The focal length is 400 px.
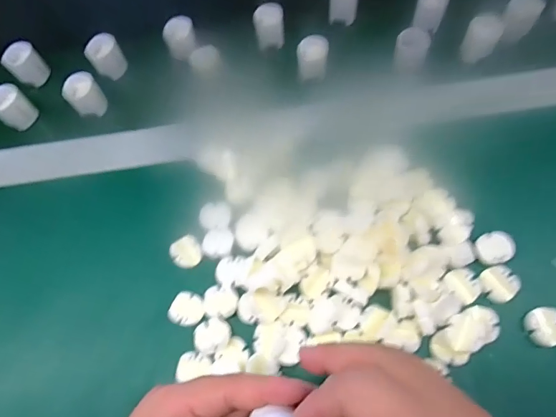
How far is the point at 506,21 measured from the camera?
0.41m

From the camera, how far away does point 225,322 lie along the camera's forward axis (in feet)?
1.06

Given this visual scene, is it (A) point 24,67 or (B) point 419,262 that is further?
(A) point 24,67

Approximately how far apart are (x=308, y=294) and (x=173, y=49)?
0.30 metres

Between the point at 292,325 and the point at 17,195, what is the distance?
295 millimetres

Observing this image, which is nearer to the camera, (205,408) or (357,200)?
(205,408)

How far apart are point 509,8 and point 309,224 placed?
30.3cm

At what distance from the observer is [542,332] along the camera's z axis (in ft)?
1.00

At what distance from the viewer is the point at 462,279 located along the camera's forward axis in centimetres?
32.1

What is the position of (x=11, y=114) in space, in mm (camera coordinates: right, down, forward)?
(-270, -95, 409)

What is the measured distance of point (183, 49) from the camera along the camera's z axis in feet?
1.43

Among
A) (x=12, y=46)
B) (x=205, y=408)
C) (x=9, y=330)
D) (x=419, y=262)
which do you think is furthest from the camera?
(x=12, y=46)

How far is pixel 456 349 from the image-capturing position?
11.77 inches

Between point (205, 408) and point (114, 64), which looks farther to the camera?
point (114, 64)

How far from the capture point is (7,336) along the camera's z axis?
347mm

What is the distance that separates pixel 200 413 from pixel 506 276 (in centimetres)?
25.0

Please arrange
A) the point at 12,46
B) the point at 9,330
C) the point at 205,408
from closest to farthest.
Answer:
the point at 205,408
the point at 9,330
the point at 12,46

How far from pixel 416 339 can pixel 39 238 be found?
345 mm

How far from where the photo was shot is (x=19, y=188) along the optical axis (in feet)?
1.29

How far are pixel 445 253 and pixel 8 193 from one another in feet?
1.34

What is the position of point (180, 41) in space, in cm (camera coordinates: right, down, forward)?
(-10.4, -17.9, 43.1)

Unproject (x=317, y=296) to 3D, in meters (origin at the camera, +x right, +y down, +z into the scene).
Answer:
(0.031, 0.071, 0.326)

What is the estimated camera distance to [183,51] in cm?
43.5
